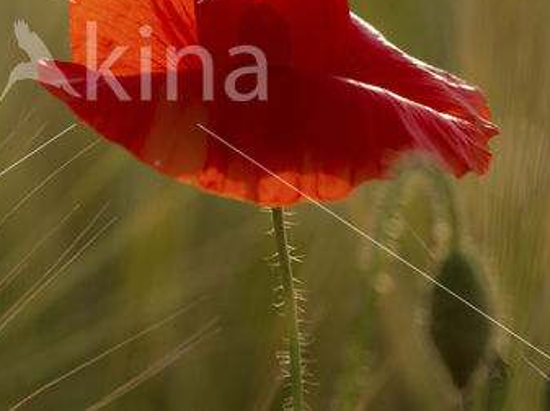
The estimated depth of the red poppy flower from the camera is 10.9 inches.
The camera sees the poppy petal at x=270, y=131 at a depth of 10.6 inches.
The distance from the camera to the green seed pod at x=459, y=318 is 11.1 inches.
